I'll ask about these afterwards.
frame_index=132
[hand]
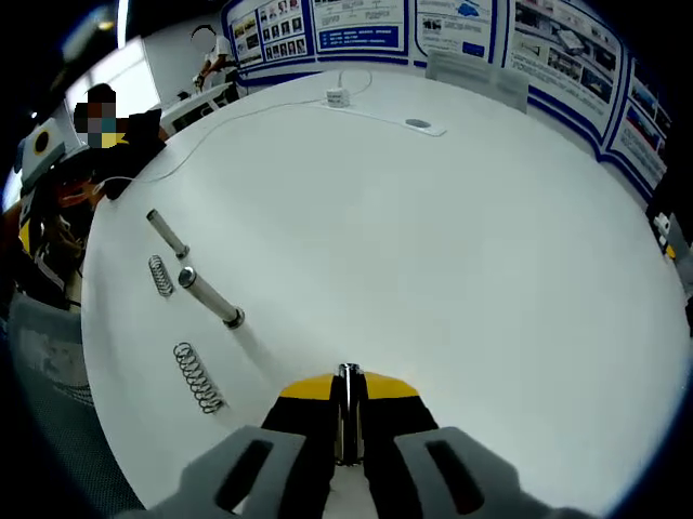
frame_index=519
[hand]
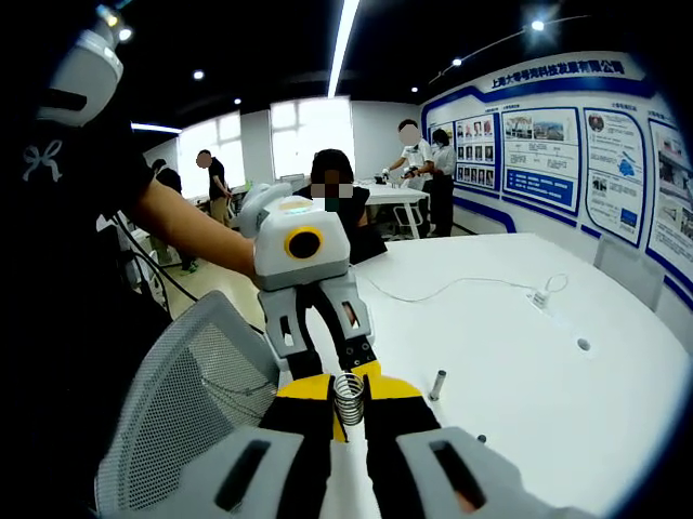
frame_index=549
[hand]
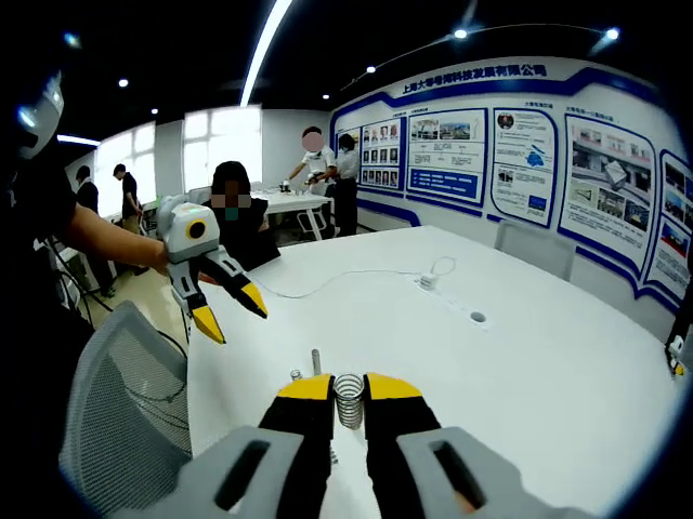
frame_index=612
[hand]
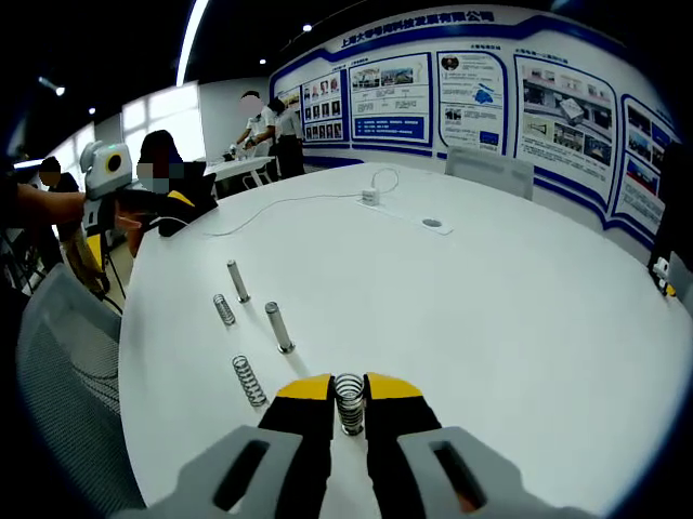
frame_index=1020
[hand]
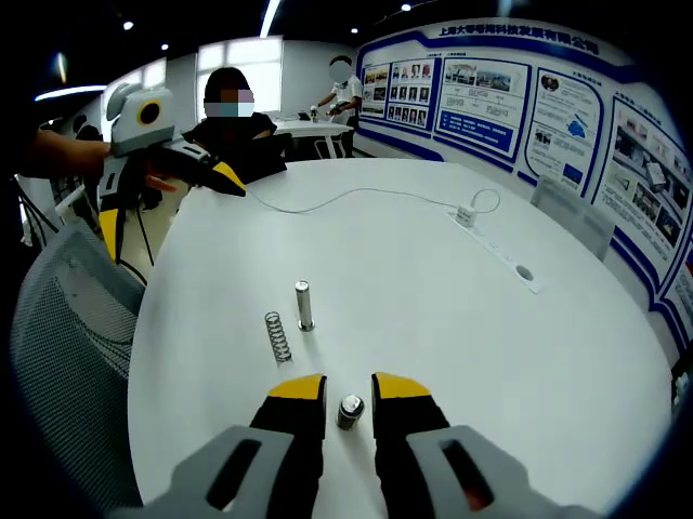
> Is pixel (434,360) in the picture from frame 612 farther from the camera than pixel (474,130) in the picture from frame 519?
no
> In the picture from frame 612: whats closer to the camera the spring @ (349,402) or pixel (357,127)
spring @ (349,402)
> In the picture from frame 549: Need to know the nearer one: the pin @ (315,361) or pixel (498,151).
pin @ (315,361)
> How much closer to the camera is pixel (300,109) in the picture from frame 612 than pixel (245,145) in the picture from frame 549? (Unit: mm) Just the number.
605
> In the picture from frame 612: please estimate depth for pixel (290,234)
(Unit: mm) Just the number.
427
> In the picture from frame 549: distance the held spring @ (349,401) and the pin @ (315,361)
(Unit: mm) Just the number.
222
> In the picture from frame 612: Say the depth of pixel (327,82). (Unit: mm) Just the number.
2484
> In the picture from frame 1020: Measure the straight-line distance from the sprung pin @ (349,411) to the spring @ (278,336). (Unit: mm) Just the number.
115
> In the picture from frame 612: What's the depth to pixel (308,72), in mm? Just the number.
2640
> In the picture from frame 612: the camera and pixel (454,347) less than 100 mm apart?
no
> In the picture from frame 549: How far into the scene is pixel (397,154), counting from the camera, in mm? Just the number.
2918
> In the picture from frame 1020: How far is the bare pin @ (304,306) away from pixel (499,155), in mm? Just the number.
2408
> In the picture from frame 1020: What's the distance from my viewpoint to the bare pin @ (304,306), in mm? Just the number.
199
